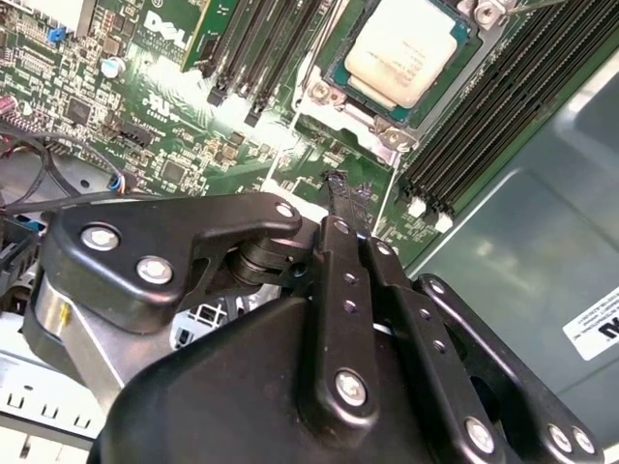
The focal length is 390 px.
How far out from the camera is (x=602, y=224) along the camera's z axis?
155 mm

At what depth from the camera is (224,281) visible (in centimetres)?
10.7

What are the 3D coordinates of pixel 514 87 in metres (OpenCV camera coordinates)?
(0.105, -0.073, 0.194)

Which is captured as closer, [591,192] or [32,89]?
[591,192]

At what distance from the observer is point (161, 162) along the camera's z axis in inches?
8.84

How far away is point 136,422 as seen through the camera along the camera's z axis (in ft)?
0.161

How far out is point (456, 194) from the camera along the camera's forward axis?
22.8 cm

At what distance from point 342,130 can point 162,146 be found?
10.3 centimetres

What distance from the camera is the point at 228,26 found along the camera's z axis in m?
0.179

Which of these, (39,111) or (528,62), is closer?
(528,62)

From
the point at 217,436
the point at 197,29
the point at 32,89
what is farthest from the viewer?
the point at 32,89

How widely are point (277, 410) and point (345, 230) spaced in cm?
7.3

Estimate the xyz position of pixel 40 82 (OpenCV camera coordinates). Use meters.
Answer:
(-0.142, -0.078, 0.201)

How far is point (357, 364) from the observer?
67 mm

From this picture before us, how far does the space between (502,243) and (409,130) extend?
0.077m

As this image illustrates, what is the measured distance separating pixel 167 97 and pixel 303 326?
0.558 feet

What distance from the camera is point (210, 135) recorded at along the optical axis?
0.215 m

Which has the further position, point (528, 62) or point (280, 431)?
point (528, 62)

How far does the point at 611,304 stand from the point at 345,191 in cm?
10.7

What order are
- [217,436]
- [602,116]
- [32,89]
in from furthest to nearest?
[32,89] → [602,116] → [217,436]

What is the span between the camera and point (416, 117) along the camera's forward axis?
206mm

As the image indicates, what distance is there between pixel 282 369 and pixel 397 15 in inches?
6.59

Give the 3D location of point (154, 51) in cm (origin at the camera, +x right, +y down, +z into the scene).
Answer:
(-7.7, -9.0, 19.1)
